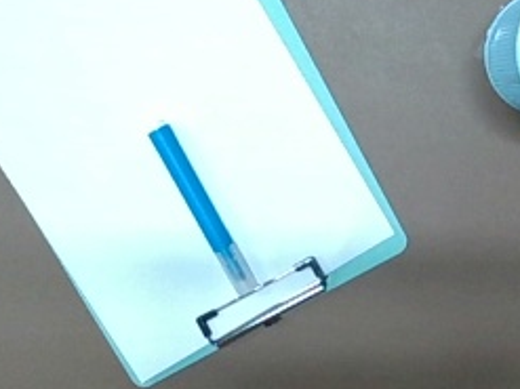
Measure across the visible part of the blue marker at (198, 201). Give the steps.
Actual size ~ 12.7 cm
Edges: (158, 129), (249, 291)
Size in the image = sqrt((249 - 158)**2 + (291 - 129)**2) = 186 px
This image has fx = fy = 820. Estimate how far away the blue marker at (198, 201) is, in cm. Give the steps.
Distance from the camera = focal length * actual size / size in the image = 820 * 12.7 / 186 = 56.0 cm
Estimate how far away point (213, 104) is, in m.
0.553
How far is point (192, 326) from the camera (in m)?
0.583
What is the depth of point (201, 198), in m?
0.557
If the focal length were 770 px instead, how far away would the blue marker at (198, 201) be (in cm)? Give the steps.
Distance from the camera = focal length * actual size / size in the image = 770 * 12.7 / 186 = 52.6 cm
